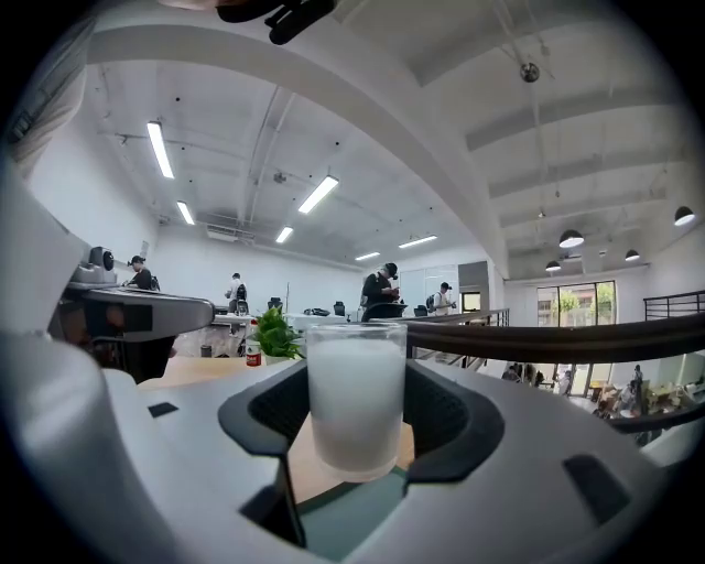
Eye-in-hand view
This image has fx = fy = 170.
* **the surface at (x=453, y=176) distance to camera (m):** 1.3
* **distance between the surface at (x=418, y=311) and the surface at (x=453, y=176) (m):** 4.6
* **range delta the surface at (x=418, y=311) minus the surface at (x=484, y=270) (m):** 1.1
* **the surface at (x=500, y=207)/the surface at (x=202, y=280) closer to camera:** surface at (x=500, y=207)
